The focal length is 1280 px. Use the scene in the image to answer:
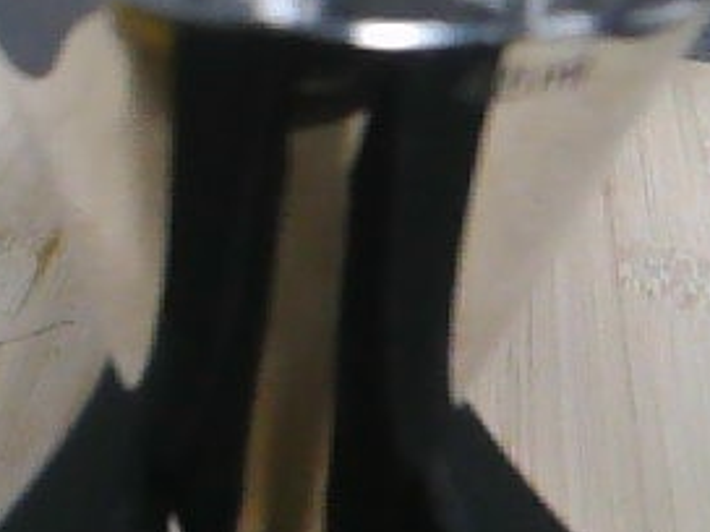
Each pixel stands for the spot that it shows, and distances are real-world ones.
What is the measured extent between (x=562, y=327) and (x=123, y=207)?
16.5cm

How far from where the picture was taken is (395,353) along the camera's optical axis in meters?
0.08

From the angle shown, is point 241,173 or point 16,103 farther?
point 16,103

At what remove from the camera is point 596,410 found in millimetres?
219

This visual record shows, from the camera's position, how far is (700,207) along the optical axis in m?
0.27

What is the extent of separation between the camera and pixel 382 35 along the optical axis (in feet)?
0.21

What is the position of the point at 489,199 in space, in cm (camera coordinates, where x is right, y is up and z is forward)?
(0.8, 0.4, 7.6)

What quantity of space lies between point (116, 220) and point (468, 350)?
26 millimetres

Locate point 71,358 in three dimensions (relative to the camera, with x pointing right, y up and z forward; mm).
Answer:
(-47, -15, 217)

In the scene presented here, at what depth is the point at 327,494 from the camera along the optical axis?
0.09 meters

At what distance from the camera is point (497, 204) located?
0.08m

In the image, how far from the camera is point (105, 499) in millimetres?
86

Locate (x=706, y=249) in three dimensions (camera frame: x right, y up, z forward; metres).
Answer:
(0.068, 0.004, 0.256)

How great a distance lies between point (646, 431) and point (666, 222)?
0.06 m

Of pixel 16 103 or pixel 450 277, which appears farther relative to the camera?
pixel 16 103

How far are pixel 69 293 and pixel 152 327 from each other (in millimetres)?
150

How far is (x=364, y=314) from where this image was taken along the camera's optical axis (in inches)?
3.09

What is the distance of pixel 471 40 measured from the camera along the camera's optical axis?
65 mm

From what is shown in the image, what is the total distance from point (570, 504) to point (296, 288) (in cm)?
13.6

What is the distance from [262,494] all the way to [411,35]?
0.117 feet
